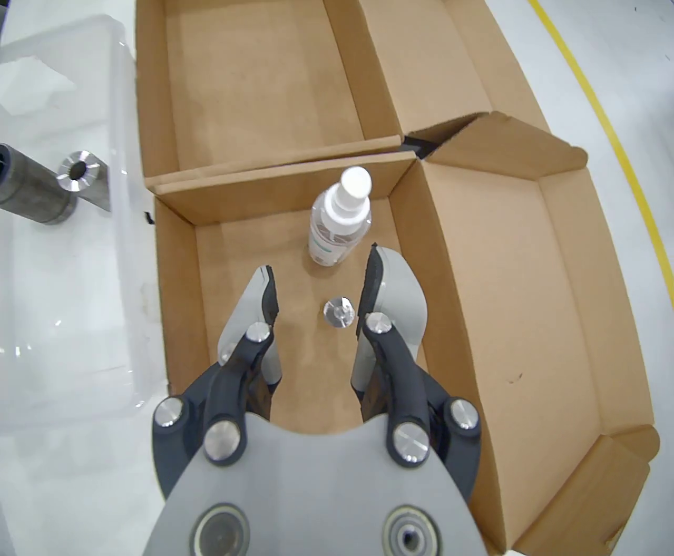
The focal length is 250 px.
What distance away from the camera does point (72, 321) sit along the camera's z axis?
22.6 cm

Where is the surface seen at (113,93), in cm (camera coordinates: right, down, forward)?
(-16.2, -13.3, 15.8)

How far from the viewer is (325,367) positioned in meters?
0.244

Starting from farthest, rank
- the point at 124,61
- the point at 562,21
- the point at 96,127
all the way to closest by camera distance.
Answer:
the point at 562,21, the point at 96,127, the point at 124,61

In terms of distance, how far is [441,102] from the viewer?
0.250 metres

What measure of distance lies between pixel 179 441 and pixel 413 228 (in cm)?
22.5

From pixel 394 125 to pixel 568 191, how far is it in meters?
0.250

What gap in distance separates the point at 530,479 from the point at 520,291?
16.0cm

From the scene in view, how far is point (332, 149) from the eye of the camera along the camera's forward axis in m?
0.198

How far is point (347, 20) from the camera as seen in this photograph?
0.249 meters

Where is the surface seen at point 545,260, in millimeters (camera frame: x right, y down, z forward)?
(233, -19, 273)

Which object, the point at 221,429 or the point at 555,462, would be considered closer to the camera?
the point at 221,429

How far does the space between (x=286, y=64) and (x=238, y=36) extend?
0.240ft

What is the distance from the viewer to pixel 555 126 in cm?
108.8

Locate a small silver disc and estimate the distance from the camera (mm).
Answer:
(339,313), 230 mm

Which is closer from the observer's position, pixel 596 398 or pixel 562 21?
pixel 596 398

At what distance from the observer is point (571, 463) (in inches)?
9.12

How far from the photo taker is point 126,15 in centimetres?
26.8
